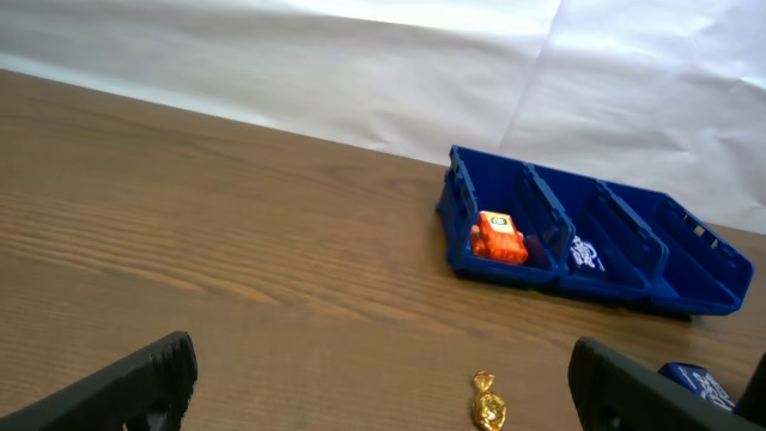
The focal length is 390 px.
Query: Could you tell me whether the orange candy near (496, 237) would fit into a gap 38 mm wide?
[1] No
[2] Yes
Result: [1]
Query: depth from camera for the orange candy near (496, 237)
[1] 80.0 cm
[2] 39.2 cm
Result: [2]
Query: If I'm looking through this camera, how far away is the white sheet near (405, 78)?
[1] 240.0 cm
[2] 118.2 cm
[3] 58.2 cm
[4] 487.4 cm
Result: [3]
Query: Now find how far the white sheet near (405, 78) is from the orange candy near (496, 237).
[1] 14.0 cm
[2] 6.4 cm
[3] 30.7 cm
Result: [3]
